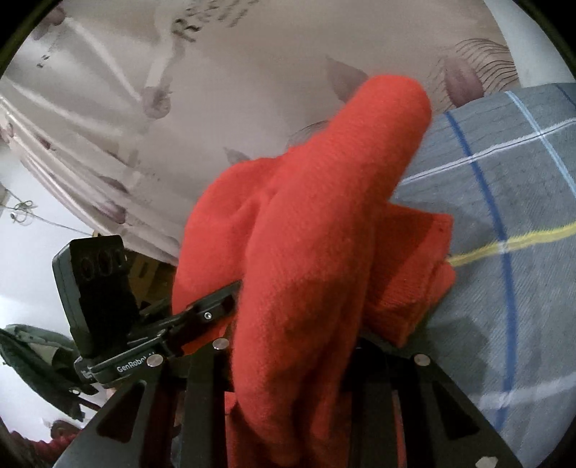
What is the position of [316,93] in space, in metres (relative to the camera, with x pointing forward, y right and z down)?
(0.238, 0.038, -0.196)

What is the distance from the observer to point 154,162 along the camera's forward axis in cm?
43.7

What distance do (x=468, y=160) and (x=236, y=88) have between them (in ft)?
1.01

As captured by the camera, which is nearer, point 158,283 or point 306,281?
point 306,281

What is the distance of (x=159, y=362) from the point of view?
0.225ft

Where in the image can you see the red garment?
(317, 234)

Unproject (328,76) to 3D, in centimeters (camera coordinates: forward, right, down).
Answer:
(20.7, 4.9, -20.2)

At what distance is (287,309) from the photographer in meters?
0.06

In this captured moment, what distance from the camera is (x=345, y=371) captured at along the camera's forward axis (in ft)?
0.24

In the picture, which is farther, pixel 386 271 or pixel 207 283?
pixel 207 283

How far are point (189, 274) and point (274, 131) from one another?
0.28m

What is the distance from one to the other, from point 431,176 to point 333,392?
22.0cm

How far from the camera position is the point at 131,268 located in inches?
38.89

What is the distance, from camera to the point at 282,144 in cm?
35.5

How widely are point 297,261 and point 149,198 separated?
70.2cm

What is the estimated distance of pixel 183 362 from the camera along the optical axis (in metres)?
0.07

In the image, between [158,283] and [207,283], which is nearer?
[207,283]

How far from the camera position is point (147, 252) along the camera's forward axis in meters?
1.01
